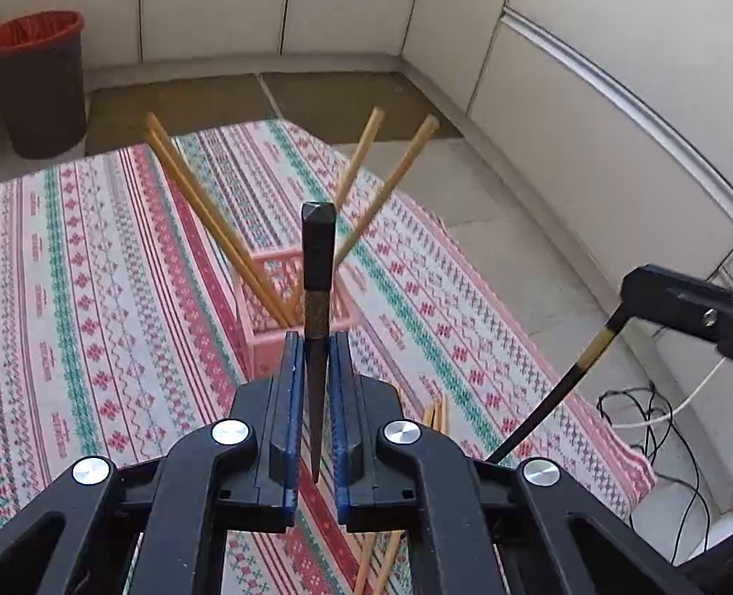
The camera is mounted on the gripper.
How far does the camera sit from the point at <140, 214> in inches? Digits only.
17.1
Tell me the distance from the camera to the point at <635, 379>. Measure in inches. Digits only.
31.0
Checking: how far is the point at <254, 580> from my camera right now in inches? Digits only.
10.4
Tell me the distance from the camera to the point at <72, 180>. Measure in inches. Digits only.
17.1
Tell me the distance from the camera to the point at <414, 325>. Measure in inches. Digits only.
17.0
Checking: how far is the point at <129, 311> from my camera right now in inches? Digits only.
14.5
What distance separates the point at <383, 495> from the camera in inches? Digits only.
2.8
